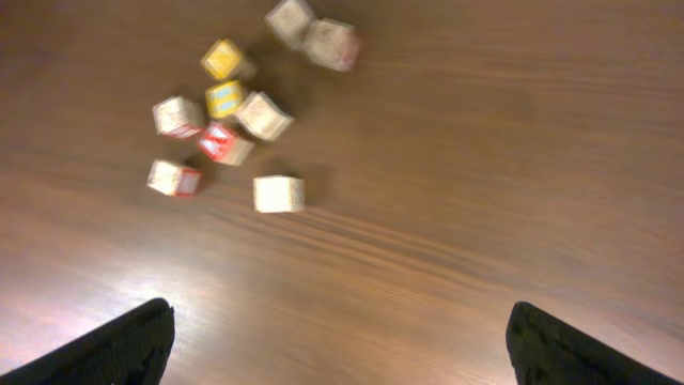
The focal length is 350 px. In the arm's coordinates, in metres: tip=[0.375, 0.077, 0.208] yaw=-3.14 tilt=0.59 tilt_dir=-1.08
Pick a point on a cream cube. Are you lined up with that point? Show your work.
Cream cube: at (279, 190)
Where the gripper would land: (414, 251)
Gap right in the image ≈ -0.117 m
Gap up in the image ≈ 0.053 m
Image right, in the arm's axes = (cos(yaw), sin(yaw)) = (cos(-3.14), sin(-3.14)) = (-1.000, -0.002)
Image up, in the arm's axes = (-sin(yaw), cos(yaw)) = (0.002, -1.000)
Move = gap right * image right + gap up * image up = -0.117 * (-1.000, -0.002) + 0.053 * (0.002, -1.000) = (0.117, -0.053) m
Goal = tip + move = (0.375, 0.077) + (0.117, -0.053) = (0.492, 0.024) m
Distance to move = sqrt(0.117^2 + (-0.053)^2) = 0.128 m
Lined up (within 0.02 m)? 0.128 >= 0.02, so no
